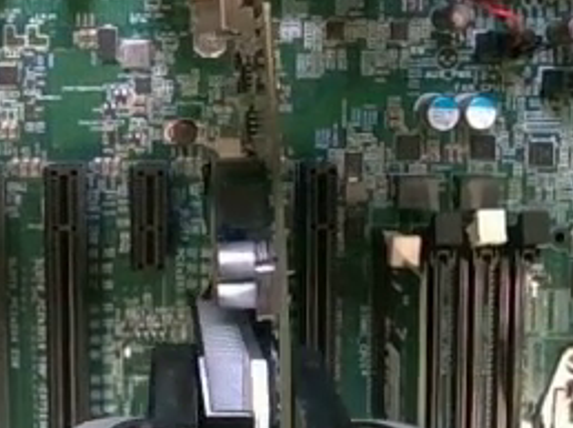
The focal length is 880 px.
Q: Is the spot at (307, 36) at less than 160 millimetres from the camera? (Y/N)
A: N
Q: How far does the spot at (76, 180) lie from the point of view of this shot? Roughly is fine. Say it as you would aloud.
A: two hundred eight millimetres
Q: So how far away from us is the spot at (367, 209) in this picture? Roughly is fine. Say it as you would aloud.
A: two hundred twenty-four millimetres
Q: Check whether the distance from the camera to the spot at (27, 426) is below 340 millimetres. (Y/N)
A: Y
Q: Work out how far the spot at (323, 271) is from the camera's viewpoint. Roughly is fine. Say it as you would aloud.
A: two hundred twenty-one millimetres
Q: Depth to the spot at (125, 49), please. Roughly is fine. Say it as you would aloud.
A: two hundred seven millimetres
Q: From the spot at (323, 271), how far is the spot at (125, 49)? Roughly is fine. Say it as you would aloud.
A: seventy-three millimetres
